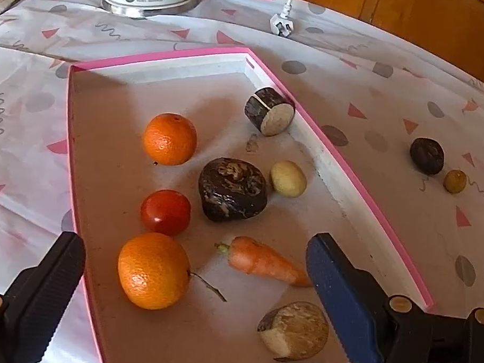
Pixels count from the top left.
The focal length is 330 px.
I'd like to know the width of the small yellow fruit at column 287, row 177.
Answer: 2.9 cm
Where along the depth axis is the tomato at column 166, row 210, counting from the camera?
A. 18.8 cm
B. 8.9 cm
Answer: A
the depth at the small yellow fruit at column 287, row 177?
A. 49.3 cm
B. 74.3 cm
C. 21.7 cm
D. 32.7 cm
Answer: C
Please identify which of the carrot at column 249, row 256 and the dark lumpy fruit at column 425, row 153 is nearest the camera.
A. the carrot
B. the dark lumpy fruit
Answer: A
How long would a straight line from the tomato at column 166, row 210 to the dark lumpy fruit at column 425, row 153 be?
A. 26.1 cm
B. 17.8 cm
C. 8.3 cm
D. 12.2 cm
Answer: A
